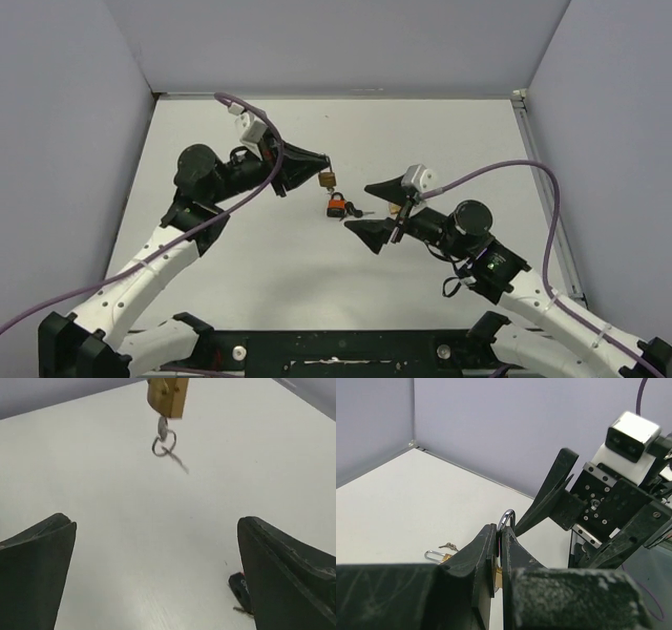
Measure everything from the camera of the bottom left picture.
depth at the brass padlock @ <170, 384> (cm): 14.9
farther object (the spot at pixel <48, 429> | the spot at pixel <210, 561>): spot at pixel <48, 429>
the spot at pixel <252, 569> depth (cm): 12.8
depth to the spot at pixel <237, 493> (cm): 54.4
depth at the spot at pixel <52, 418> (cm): 67.6
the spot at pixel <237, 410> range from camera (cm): 69.7
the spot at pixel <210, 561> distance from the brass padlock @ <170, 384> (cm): 34.5
